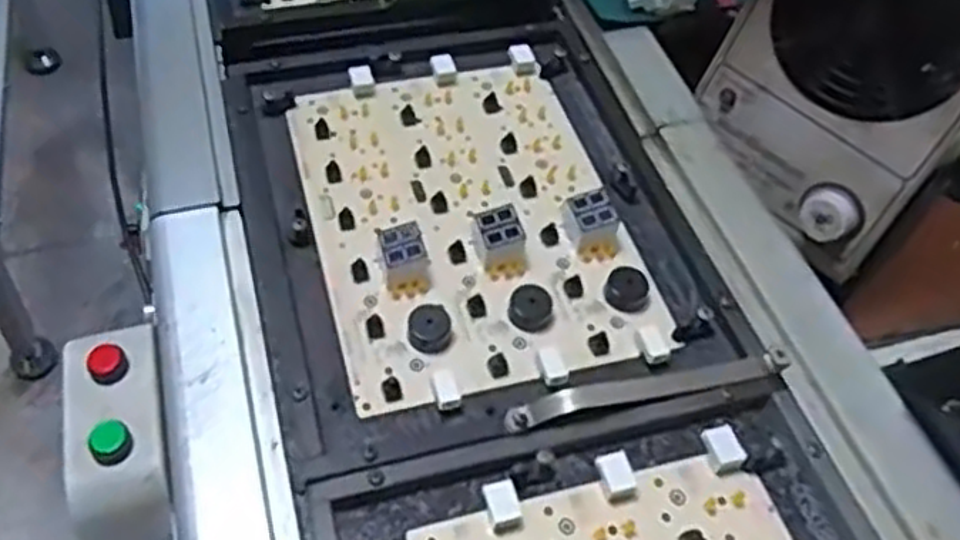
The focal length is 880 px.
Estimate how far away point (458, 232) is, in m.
0.475
